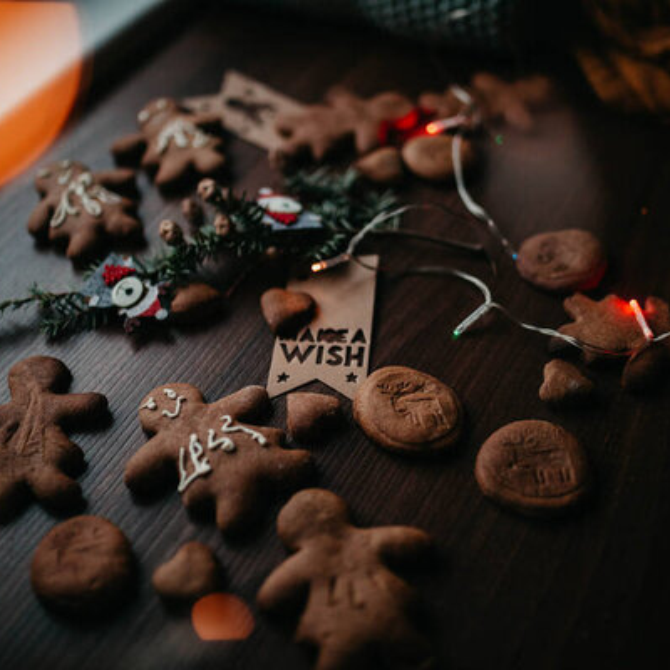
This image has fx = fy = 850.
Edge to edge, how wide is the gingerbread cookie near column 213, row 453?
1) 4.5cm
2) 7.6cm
2) 7.6cm
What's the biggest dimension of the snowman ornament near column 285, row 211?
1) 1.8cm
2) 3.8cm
2) 3.8cm
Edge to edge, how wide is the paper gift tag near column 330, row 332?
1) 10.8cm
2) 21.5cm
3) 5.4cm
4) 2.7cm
3) 5.4cm
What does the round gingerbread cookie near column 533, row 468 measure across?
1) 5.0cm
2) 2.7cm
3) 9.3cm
1) 5.0cm
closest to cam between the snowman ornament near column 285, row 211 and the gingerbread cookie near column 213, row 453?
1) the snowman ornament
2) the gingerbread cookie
2) the gingerbread cookie
